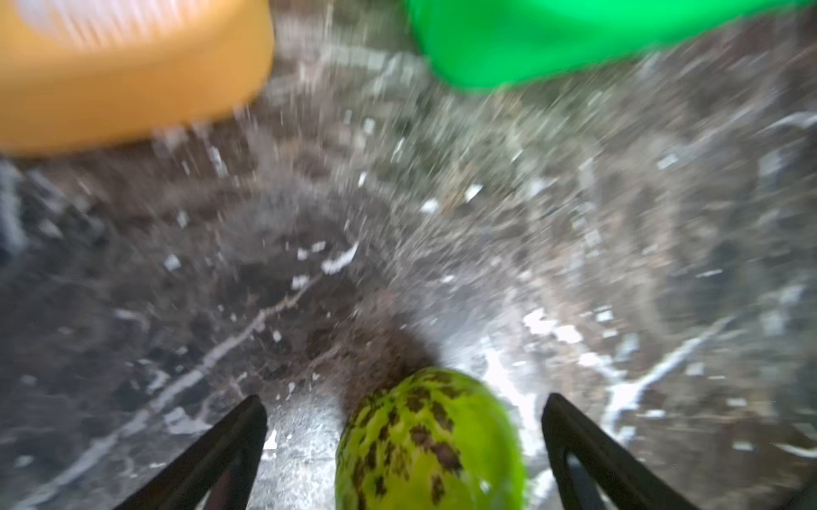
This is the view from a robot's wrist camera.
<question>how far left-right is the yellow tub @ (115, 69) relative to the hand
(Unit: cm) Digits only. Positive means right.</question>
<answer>-8.8</answer>
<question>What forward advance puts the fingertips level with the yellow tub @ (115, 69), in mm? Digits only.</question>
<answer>39</answer>
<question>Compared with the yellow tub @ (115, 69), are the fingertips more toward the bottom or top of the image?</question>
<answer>bottom</answer>
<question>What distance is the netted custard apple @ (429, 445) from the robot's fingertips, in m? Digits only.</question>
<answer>0.014</answer>
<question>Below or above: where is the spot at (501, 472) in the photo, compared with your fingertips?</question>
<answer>below</answer>
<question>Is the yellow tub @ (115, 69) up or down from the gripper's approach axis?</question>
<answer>up</answer>
